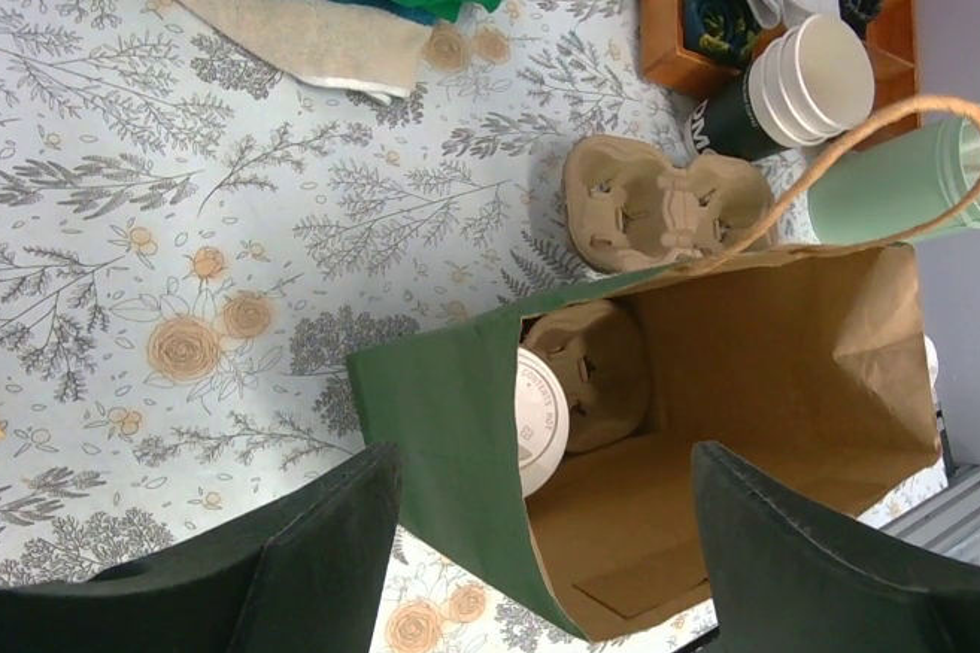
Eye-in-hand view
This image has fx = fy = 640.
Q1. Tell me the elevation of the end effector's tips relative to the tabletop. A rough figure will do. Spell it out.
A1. Thirty-two centimetres

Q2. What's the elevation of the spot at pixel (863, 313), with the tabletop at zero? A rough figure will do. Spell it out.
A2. Twenty-four centimetres

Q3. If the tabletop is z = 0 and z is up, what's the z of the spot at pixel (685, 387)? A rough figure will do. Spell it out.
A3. Nine centimetres

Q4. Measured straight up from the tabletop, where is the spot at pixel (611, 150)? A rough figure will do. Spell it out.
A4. Five centimetres

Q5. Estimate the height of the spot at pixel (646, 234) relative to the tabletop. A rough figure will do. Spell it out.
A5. Three centimetres

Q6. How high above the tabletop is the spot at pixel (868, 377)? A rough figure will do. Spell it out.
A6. Twenty-four centimetres

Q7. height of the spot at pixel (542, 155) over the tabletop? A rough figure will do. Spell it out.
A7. Zero centimetres

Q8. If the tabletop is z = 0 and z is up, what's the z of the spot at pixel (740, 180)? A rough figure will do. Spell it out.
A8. Four centimetres

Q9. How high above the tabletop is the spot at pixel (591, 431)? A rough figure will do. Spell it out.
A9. Three centimetres

